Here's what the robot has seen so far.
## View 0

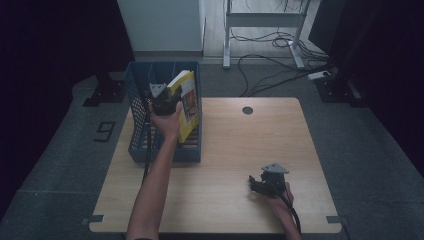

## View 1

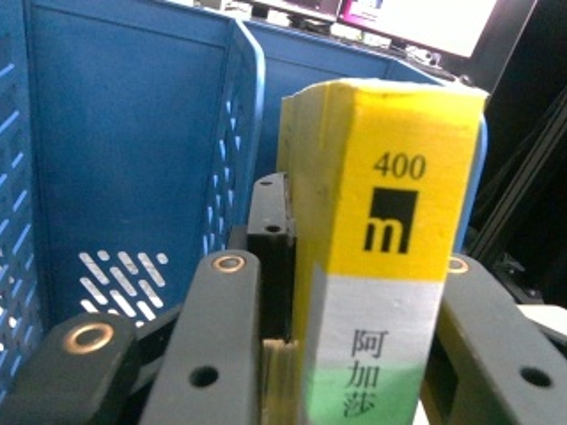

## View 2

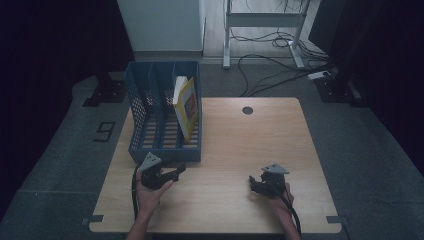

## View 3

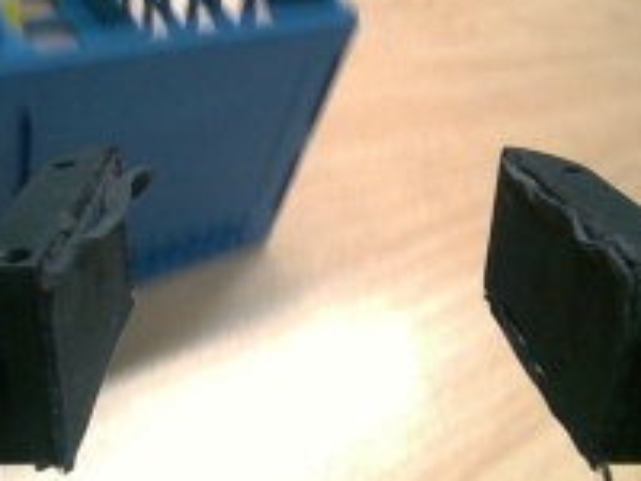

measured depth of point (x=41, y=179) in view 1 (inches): 7
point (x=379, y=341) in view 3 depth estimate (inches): 9
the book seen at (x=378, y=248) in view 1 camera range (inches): 2
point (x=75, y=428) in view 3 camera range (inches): 3
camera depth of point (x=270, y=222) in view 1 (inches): 4
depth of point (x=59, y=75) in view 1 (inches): 7
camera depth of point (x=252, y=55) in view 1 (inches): 5
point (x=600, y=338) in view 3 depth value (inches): 3
